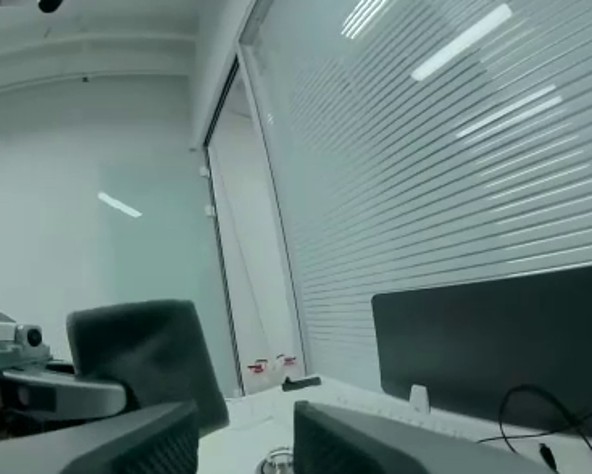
The spot at pixel column 36, row 153 — depth?
(A) 45 centimeters
(B) 137 centimeters
(C) 78 centimeters
(B) 137 centimeters
Could you tell me how far apart the spot at pixel column 63, row 247 and the spot at pixel column 186, row 189 really are?
(A) 107 centimeters
(B) 152 centimeters
(A) 107 centimeters
Which one's nearer, the spot at pixel column 186, row 189 or the spot at pixel column 279, row 137?
(A) the spot at pixel column 279, row 137
(B) the spot at pixel column 186, row 189
(A) the spot at pixel column 279, row 137
What is the depth value of the spot at pixel column 171, row 286?
(A) 159 centimeters
(B) 76 centimeters
(A) 159 centimeters
farther from camera: the spot at pixel column 163, row 94 or the spot at pixel column 63, row 247?
(A) the spot at pixel column 163, row 94
(B) the spot at pixel column 63, row 247
(A) the spot at pixel column 163, row 94
Need depth of the spot at pixel column 104, row 86 from the camera.
(A) 113 centimeters
(B) 466 centimeters
(C) 182 centimeters
(D) 291 centimeters
(C) 182 centimeters
